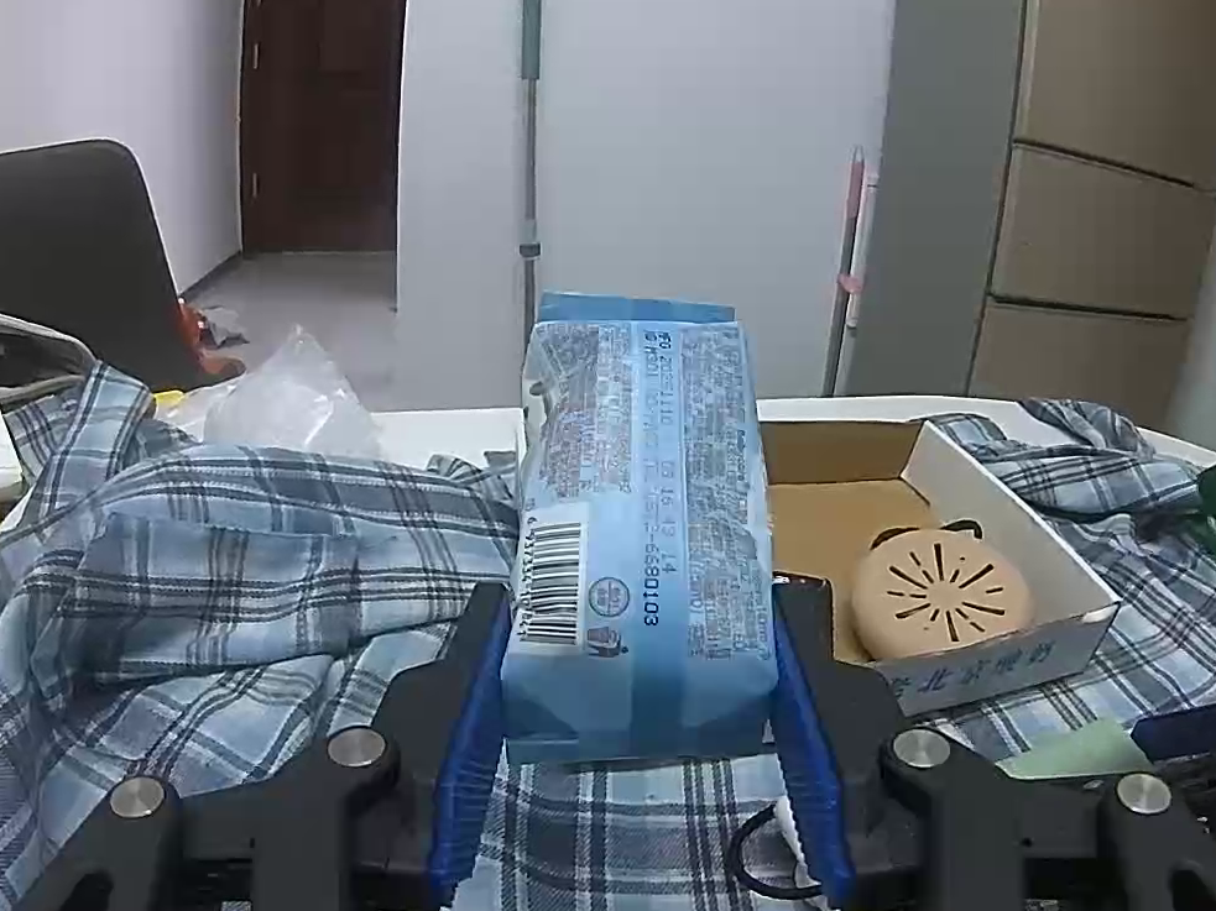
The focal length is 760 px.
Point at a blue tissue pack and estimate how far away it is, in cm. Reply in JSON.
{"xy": [645, 524], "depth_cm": 11.7}
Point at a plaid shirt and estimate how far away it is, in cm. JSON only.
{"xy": [243, 585], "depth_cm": 25.5}
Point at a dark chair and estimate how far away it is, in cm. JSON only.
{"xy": [45, 246], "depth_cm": 66.9}
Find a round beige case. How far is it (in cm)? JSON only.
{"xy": [939, 595], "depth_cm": 30.0}
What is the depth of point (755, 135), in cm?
140.1
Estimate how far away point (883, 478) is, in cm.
43.8
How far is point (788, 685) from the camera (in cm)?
9.5
